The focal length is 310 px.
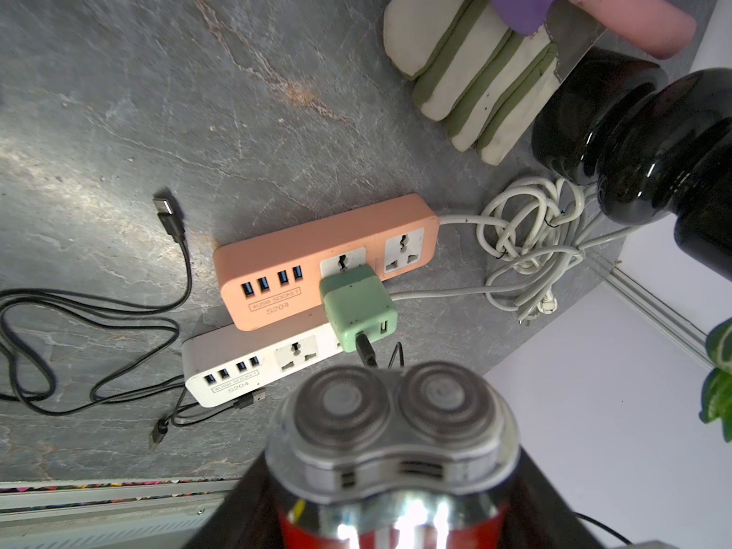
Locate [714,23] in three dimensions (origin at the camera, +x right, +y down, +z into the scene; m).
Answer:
(0.343, -0.232, 0.280)

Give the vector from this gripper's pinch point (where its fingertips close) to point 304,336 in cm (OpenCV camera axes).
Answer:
(-5.4, -0.4, 15.2)

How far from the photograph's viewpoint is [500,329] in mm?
545

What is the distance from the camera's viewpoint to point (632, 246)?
591mm

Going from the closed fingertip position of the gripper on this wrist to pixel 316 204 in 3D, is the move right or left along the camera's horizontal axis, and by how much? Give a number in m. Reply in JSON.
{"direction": "left", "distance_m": 0.039}

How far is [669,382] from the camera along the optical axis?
0.58 meters

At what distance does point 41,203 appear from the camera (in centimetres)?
15.0

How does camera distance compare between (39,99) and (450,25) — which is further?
(450,25)

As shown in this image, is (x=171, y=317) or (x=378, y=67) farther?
(x=171, y=317)

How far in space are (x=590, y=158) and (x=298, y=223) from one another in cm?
22.4

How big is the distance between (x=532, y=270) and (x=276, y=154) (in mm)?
332

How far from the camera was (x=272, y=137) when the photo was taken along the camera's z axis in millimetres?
173

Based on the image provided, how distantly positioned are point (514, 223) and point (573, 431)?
0.56m

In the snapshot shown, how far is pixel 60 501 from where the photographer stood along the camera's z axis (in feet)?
0.99

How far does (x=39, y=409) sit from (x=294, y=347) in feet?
0.53

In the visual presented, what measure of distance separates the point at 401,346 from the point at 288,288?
0.23m

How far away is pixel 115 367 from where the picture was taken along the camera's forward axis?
22.7 centimetres

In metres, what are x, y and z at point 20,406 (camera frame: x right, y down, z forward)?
(-0.223, 0.080, 0.214)

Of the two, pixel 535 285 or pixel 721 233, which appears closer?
pixel 721 233

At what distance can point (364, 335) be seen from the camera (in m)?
0.19

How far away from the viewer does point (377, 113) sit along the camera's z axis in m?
0.19

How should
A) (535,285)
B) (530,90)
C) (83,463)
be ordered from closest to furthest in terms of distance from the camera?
1. (530,90)
2. (83,463)
3. (535,285)

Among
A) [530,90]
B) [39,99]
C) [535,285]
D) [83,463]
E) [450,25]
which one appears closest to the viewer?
[39,99]

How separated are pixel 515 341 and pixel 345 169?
0.58 metres

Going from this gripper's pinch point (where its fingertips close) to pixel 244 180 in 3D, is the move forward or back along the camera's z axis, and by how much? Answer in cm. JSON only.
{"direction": "forward", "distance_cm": 8.5}

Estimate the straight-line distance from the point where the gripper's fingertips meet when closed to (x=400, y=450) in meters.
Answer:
0.04

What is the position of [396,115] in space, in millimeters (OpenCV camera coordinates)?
(20, -95, 195)
